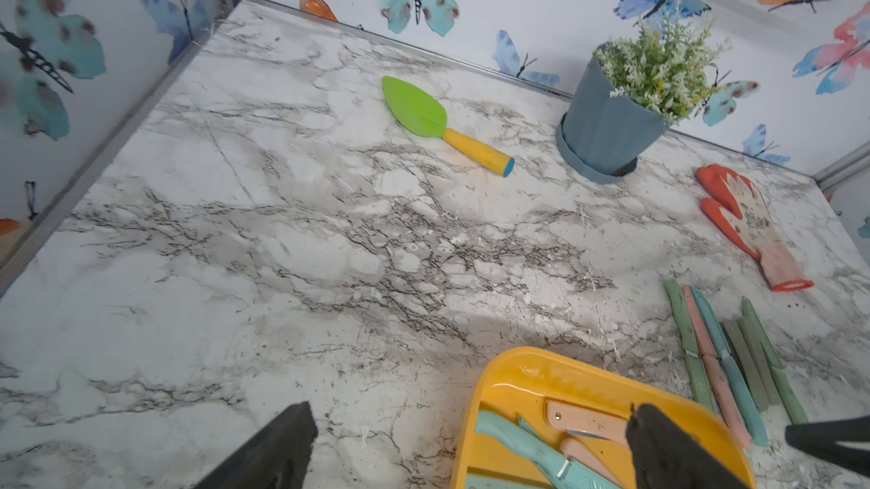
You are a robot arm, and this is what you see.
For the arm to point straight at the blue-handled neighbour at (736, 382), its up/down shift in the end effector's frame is 217 millimeters down.
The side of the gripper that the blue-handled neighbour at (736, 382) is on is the right.
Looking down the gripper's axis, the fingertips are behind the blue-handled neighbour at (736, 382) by 194 millimeters.
